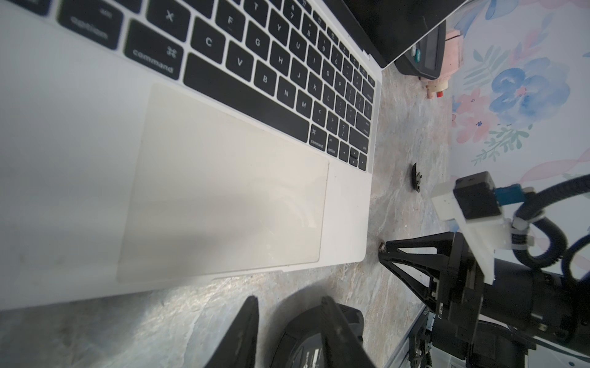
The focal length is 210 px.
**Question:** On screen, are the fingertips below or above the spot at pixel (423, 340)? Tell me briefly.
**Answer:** In the picture, the fingertips are above the spot at pixel (423, 340).

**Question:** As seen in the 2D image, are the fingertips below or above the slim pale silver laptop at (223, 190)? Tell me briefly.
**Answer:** In the 2D image, the fingertips are below the slim pale silver laptop at (223, 190).

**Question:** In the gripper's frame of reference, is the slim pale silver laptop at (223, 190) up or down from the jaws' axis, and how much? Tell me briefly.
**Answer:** Go 1.2 in up.

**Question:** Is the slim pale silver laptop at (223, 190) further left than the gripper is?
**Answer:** yes

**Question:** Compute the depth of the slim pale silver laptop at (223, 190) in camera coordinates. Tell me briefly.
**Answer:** Maybe 4.8 in.

